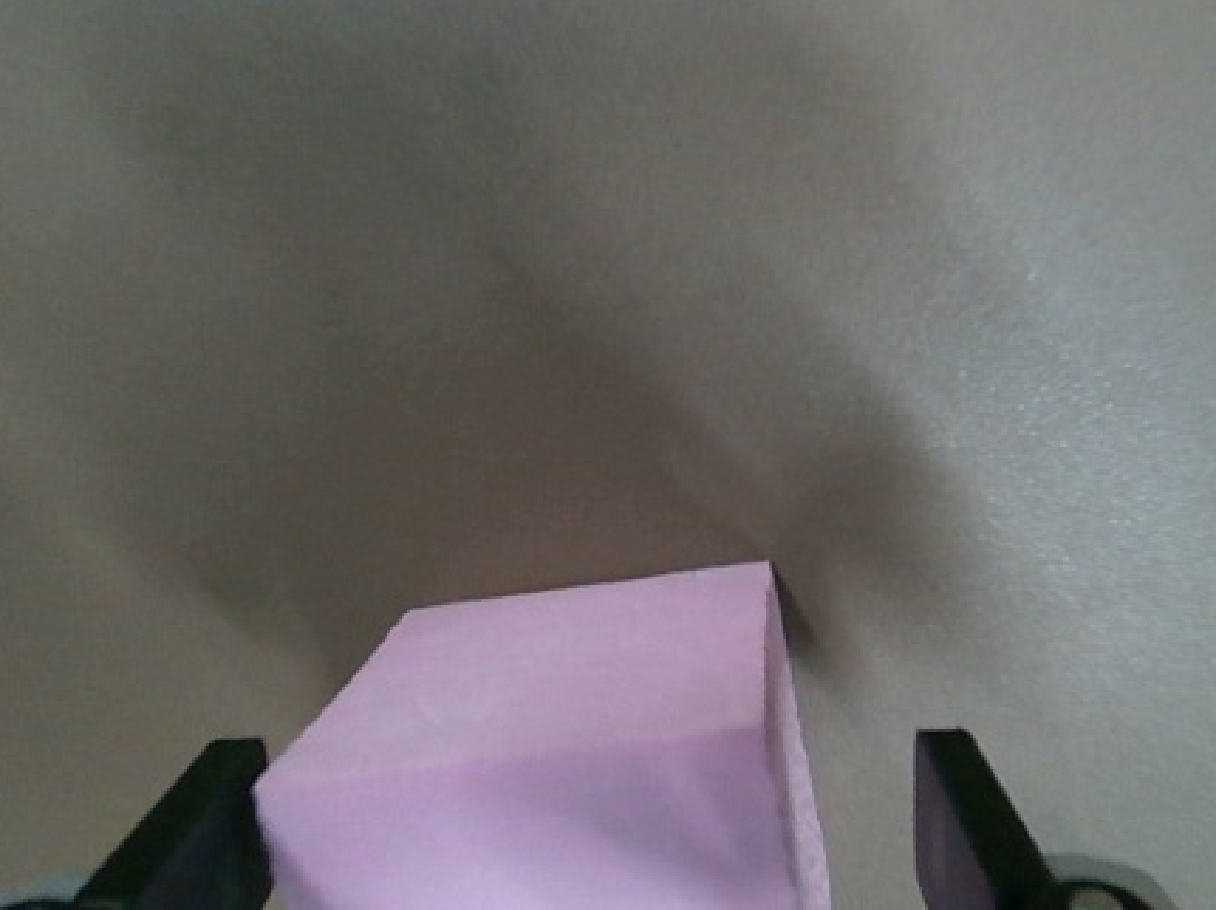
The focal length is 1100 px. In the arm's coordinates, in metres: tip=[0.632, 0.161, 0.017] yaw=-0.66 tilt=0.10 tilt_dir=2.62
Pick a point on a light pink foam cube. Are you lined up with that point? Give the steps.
Light pink foam cube: pixel (564, 826)
Where the gripper would land: (596, 747)
Error right in the image ≈ 0.002 m
Error up in the image ≈ 0.010 m (measured in the arm's xy plane; from this camera angle, the point appears below the landing spot)
Image right, in the arm's axes = (cos(yaw), sin(yaw)) = (cos(-0.66), sin(-0.66)) = (0.790, -0.613)
Image up, in the arm's axes = (-sin(yaw), cos(yaw)) = (0.613, 0.790)
Move = error right * image right + error up * image up = 0.002 * (0.790, -0.613) + 0.010 * (0.613, 0.790) = (0.008, 0.007) m
New position = tip + move = (0.632, 0.161) + (0.008, 0.007) = (0.640, 0.168) m
Length of the move = sqrt(0.008^2 + 0.007^2) = 0.011 m
Lined up (within 0.02 m)? 0.011 < 0.02, so yes
